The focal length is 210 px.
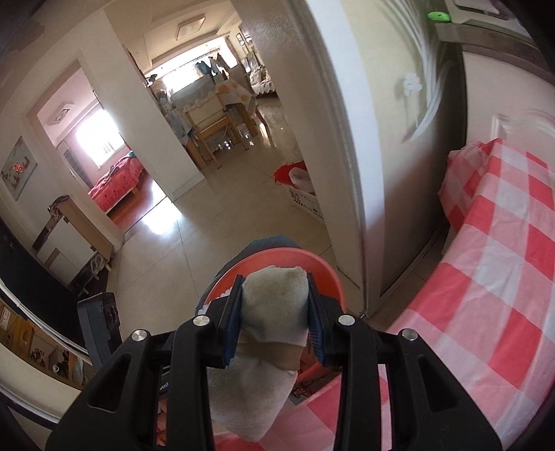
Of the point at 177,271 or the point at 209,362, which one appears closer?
the point at 209,362

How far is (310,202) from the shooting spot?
1.000m

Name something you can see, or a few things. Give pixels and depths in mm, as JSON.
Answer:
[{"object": "dirty white sock", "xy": [274, 305], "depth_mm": 93}]

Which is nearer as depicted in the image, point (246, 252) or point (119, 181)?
point (246, 252)

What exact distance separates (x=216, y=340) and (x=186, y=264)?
131.4cm

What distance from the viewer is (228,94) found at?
1.904 meters

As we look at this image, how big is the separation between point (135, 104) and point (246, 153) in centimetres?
125.1

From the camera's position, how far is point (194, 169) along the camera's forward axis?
6.635 feet

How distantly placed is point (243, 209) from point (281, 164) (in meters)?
0.507

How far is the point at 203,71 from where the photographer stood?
3.454 meters

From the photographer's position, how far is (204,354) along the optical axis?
0.064 m

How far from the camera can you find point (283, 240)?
42.1 cm

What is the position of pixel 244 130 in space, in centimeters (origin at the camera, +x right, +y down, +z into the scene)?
(-35.9, -112.9, 230.8)

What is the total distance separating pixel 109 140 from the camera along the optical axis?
3019mm

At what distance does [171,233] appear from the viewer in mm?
1598

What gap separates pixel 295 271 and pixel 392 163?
0.339m

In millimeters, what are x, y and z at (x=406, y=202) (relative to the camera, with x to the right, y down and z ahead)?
(310, -57, 427)

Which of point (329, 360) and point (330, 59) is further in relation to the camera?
point (330, 59)
